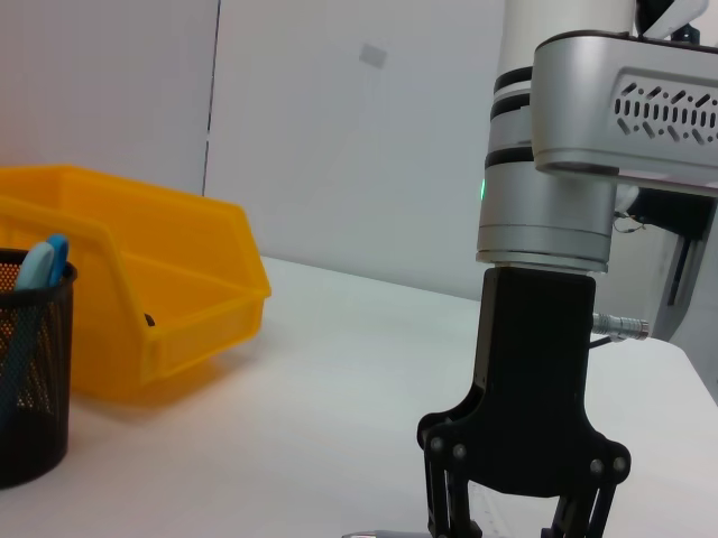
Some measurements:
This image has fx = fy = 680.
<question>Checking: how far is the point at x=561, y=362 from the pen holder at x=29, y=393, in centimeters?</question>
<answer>25.8</answer>
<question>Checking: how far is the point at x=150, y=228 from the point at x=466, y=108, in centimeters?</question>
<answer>40.9</answer>
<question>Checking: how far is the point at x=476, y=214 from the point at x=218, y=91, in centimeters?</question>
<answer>35.4</answer>
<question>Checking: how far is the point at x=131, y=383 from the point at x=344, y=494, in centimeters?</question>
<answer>14.9</answer>
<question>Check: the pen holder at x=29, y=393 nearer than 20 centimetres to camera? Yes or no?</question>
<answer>No.</answer>
